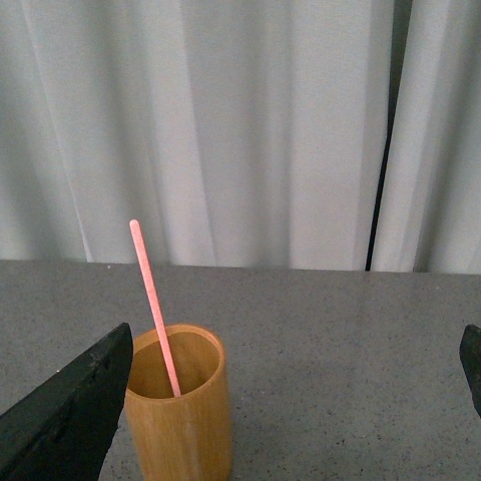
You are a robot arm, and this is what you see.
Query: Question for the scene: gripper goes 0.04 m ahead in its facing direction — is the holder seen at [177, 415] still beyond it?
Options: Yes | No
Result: Yes
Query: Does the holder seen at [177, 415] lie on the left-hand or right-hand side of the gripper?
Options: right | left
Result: left
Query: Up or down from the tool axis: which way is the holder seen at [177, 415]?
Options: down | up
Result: down
